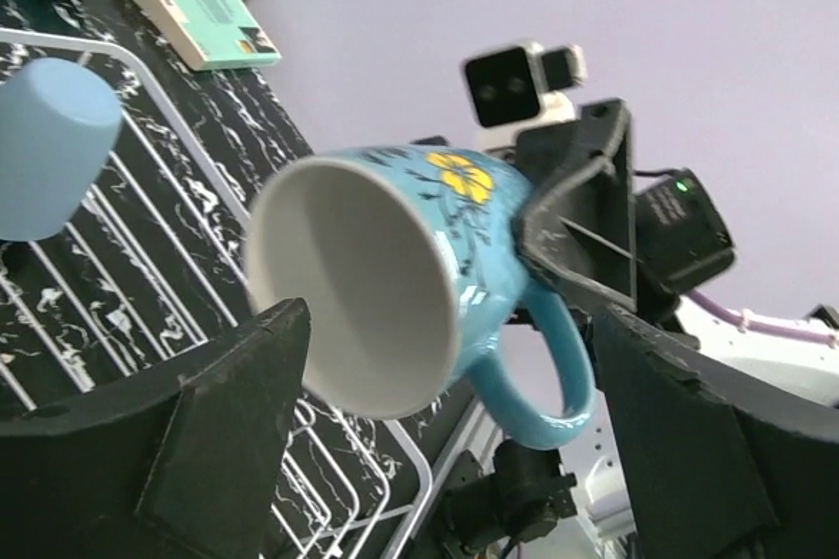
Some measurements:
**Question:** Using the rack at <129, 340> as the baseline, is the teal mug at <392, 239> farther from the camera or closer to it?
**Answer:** closer

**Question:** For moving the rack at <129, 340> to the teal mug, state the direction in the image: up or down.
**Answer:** up

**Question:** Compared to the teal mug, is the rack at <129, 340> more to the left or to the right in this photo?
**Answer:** left

